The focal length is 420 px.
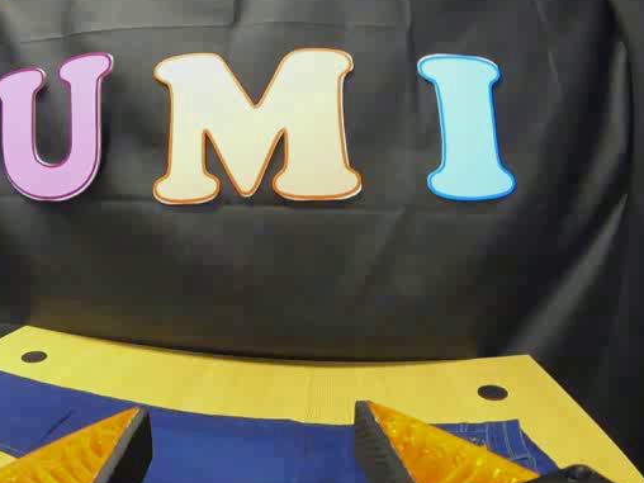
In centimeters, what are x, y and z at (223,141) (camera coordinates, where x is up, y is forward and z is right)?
(20.9, 70.9, -17.6)

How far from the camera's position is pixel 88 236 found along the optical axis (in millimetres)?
705

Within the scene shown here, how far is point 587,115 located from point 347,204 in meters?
0.593

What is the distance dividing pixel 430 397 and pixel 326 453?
0.731 ft

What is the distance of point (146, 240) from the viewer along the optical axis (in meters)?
0.714

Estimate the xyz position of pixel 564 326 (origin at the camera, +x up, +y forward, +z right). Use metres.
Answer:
(-0.209, 0.767, 0.544)

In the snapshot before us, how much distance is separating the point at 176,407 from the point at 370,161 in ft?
1.865

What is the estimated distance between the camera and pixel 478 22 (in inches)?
27.42

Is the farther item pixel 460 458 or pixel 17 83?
pixel 17 83

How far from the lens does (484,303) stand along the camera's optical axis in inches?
29.68

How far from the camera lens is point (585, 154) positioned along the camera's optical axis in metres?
0.717

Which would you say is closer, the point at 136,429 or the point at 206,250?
the point at 136,429

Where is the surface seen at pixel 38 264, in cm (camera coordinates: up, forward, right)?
(-5.8, 70.2, -58.7)

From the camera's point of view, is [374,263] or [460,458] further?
[374,263]

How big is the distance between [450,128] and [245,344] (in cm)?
60.0

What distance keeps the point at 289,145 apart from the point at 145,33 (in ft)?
1.341

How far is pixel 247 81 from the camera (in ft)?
2.295

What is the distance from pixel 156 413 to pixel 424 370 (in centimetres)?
46.8

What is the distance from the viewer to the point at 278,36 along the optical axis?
69.1 centimetres

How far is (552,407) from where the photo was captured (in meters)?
0.541

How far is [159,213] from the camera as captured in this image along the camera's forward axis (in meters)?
0.710
